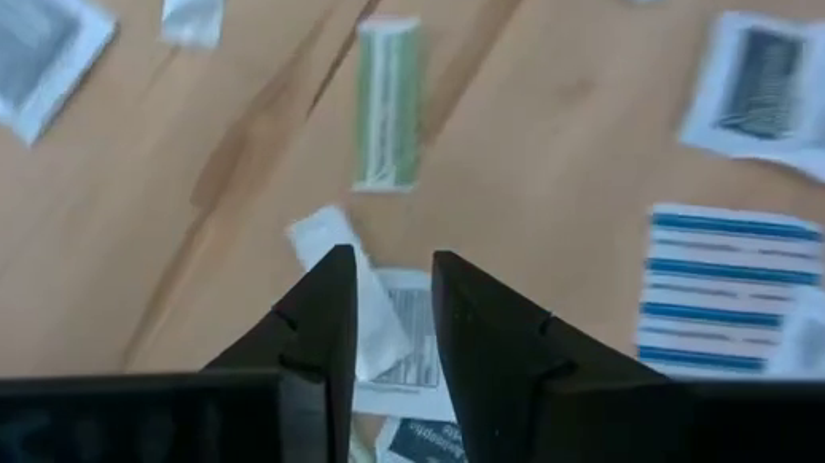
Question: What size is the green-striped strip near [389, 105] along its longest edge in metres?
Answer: 0.062 m

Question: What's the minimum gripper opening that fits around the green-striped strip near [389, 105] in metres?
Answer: 0.022 m

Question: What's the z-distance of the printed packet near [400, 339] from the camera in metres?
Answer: 0.188 m

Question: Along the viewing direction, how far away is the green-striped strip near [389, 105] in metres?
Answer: 0.187 m

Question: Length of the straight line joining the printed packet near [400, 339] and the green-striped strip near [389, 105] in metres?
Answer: 0.085 m

